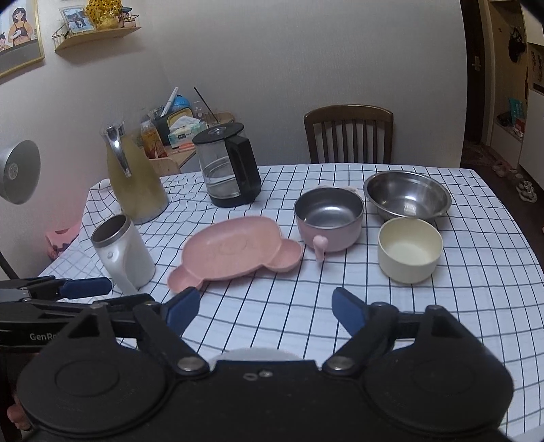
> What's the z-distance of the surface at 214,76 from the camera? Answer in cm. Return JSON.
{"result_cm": 115.4}
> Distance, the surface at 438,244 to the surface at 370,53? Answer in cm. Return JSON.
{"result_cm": 105.1}
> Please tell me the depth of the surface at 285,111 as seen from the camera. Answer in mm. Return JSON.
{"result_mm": 1213}
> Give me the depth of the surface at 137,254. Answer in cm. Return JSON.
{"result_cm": 43.1}
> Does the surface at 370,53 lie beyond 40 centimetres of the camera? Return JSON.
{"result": true}
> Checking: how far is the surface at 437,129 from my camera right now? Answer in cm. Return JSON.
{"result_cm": 103.5}
